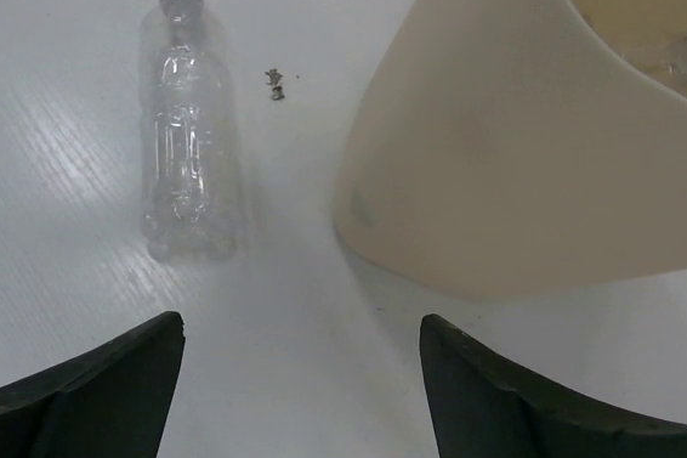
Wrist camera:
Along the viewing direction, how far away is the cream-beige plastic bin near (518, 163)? 19 cm
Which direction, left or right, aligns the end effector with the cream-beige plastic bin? right
